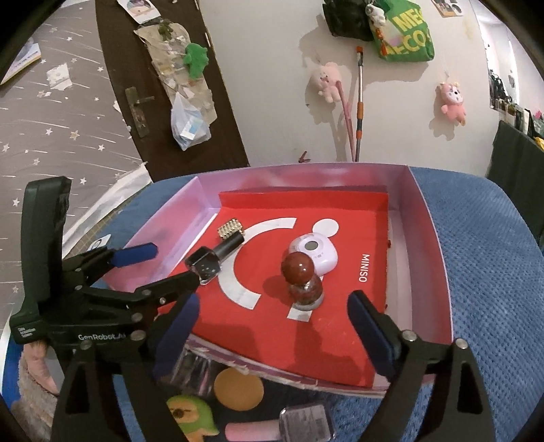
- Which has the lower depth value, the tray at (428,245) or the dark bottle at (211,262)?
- The tray is nearer the lens.
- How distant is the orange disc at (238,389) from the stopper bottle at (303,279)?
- approx 3.9 inches
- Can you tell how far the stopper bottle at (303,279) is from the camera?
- The depth is 6.2 inches.
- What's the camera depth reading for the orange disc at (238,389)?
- Around 4.7 inches.
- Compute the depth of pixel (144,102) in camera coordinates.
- It's roughly 26.7 inches from the lens.
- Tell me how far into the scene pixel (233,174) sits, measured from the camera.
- Somewhere near 11.7 inches.
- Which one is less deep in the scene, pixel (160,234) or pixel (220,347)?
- Pixel (220,347) is nearer.
